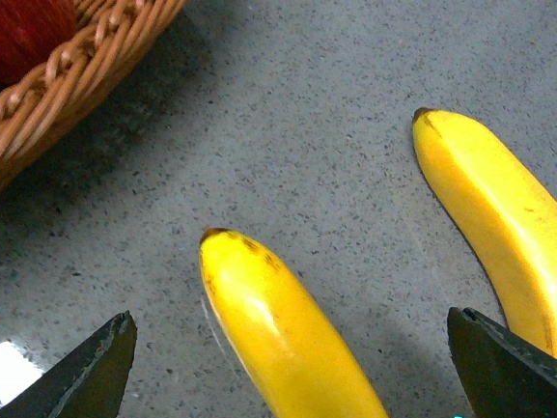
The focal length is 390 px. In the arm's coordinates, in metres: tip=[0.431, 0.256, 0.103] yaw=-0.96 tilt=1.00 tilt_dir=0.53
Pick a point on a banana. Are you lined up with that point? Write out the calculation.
Banana: pixel (298, 362)
Going straight down, the gripper lands at: (253, 353)
Offset right in the image ≈ 0.016 m
Offset up in the image ≈ -0.004 m
Image right, in the arm's axes = (cos(yaw), sin(yaw)) = (cos(-0.96), sin(-0.96)) = (0.574, -0.819)
Image up, in the arm's axes = (-sin(yaw), cos(yaw)) = (0.819, 0.574)
Move = offset right × image right + offset up × image up = 0.016 × (0.574, -0.819) + (-0.004) × (0.819, 0.574) = (0.006, -0.015) m
Goal = tip + move = (0.431, 0.256) + (0.006, -0.015) = (0.437, 0.241) m
Length of the move = √(0.006² + (-0.015)²) = 0.016 m
Lined up (within 0.02 m)? 0.016 < 0.02, so yes
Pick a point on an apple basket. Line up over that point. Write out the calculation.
Apple basket: pixel (11, 125)
Going straight down, the gripper lands at: (253, 353)
Offset right in the image ≈ -0.088 m
Offset up in the image ≈ 0.064 m
Image right, in the arm's axes = (cos(yaw), sin(yaw)) = (cos(-0.96), sin(-0.96)) = (0.574, -0.819)
Image up, in the arm's axes = (-sin(yaw), cos(yaw)) = (0.819, 0.574)
Move = offset right × image right + offset up × image up = -0.088 × (0.574, -0.819) + 0.064 × (0.819, 0.574) = (0.002, 0.109) m
Goal = tip + move = (0.431, 0.256) + (0.002, 0.109) = (0.433, 0.365) m
Length of the move = √(0.002² + 0.109²) = 0.109 m
Lined up before moving (within 0.02 m)? 0.109 ≥ 0.02, so no
